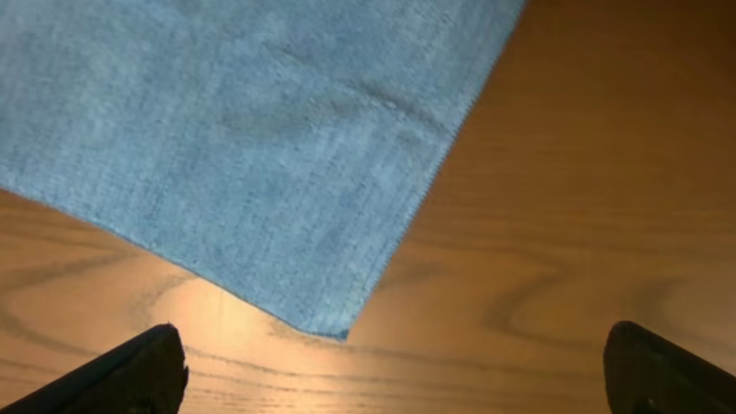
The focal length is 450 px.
Depth estimate for point (263, 107), please. (Unit: mm) Format: JSON
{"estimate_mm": 275}
distance from point (114, 231) to point (263, 107), in mm? Format: JSON
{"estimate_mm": 124}
What's the as-the-crow-flies distance from point (195, 331) to point (286, 31), in mm? Format: JSON
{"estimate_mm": 201}
Find the distance between point (195, 331) and the camera. (Unit: mm) Format: JSON
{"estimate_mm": 304}
What is the distance between point (717, 346) and point (10, 217), measured point to point, in mm? Format: JSON
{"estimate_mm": 471}
Point (10, 217) — depth, in mm? Format: JSON
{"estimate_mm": 294}
What distance is point (717, 346) from the camera at, in mm? Format: JSON
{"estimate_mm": 294}
Quick one: depth of point (457, 197), in mm? Format: JSON
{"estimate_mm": 282}
